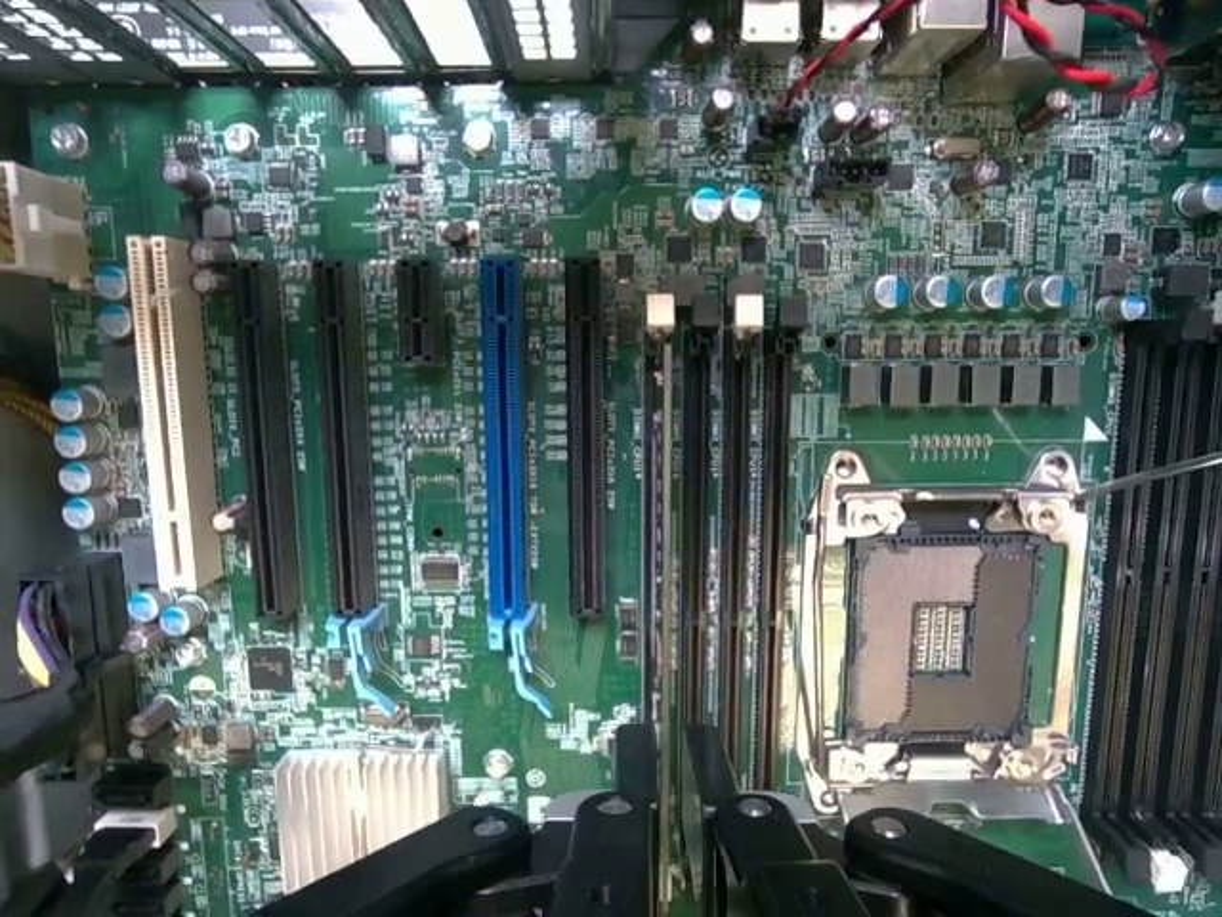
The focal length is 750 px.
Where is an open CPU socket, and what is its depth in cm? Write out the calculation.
Location: (944, 631)
Edges: (931, 784), (941, 488)
Apparent size = √((941 − 931)² + (784 − 488)²) = 296 px
True size ≈ 8.2 cm
Depth = focal length × true size ÷ apparent size = 750 × 8.2 ÷ 296 = 20.8 cm
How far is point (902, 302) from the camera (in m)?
0.185
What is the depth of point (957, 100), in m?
0.183
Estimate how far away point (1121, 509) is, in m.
0.198
